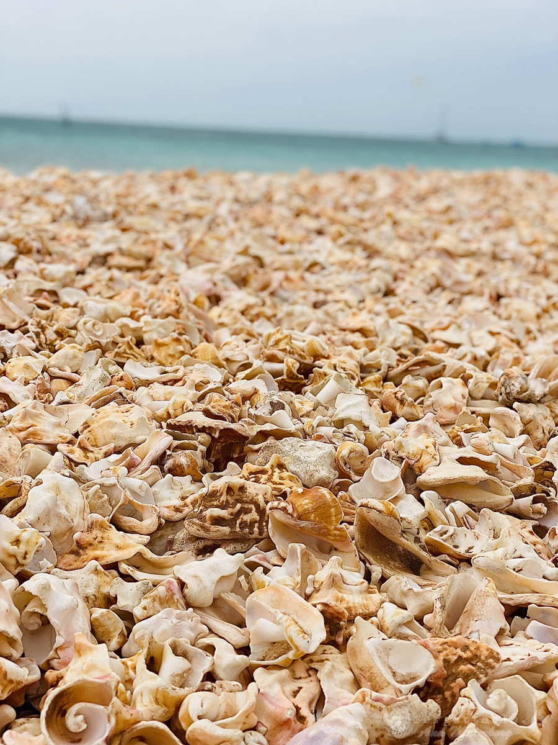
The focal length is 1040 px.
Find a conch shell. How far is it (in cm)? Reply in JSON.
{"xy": [282, 626], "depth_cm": 52.1}
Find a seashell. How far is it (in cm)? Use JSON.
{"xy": [51, 619], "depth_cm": 51.7}
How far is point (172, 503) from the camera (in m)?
0.615
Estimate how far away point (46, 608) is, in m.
0.519
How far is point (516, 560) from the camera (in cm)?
60.4
